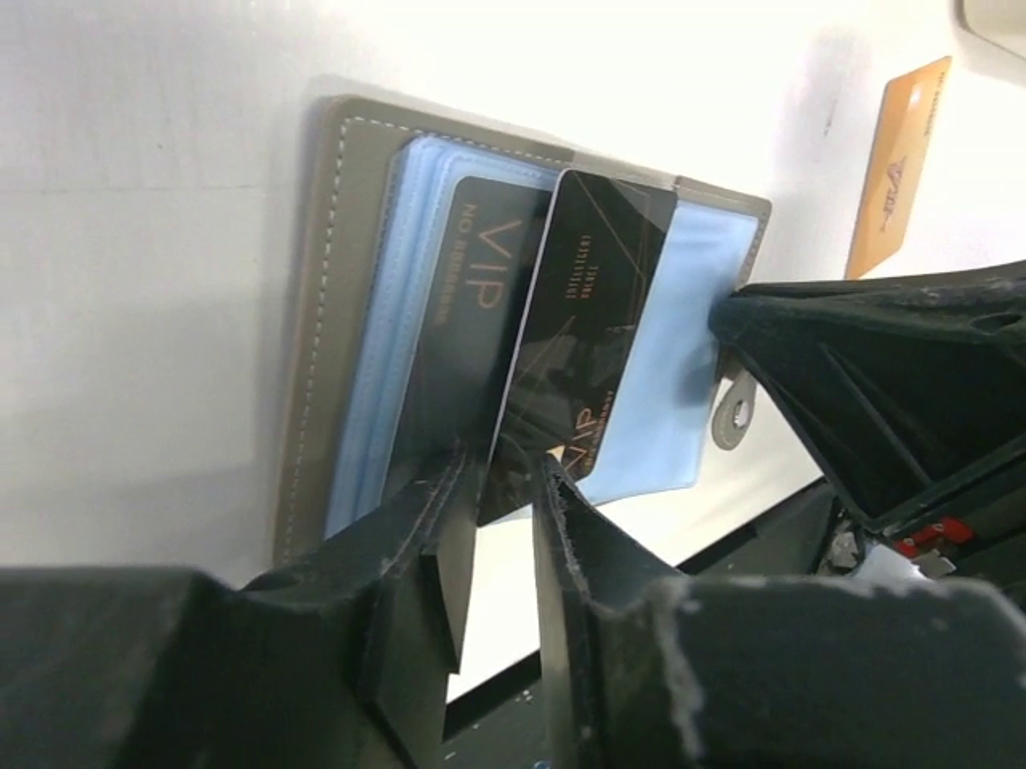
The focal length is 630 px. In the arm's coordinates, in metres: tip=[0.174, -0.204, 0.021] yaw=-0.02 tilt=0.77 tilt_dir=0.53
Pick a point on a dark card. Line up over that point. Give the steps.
Dark card: pixel (497, 217)
Where the gripper would land: (487, 448)
Error right in the picture ≈ 0.003 m
Error up in the picture ≈ 0.056 m
Picture right, in the arm's axes = (cos(yaw), sin(yaw)) = (cos(-0.02), sin(-0.02)) = (1.000, -0.020)
Picture up, in the arm's axes = (-sin(yaw), cos(yaw)) = (0.020, 1.000)
Move = error right × picture right + error up × picture up = 0.003 × (1.000, -0.020) + 0.056 × (0.020, 1.000) = (0.004, 0.056) m
Target = tip + move = (0.174, -0.204) + (0.004, 0.056) = (0.178, -0.148) m
Length of the move = √(0.004² + 0.056²) = 0.056 m
Lined up before moving (within 0.02 m)? 0.056 ≥ 0.02, so no
